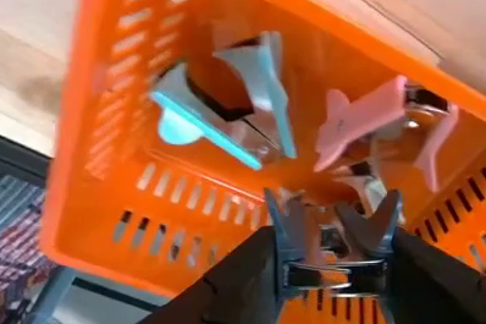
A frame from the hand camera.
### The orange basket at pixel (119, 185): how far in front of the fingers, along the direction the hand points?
~37mm

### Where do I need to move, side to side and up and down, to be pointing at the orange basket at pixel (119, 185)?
Left: 76mm / up: 1mm

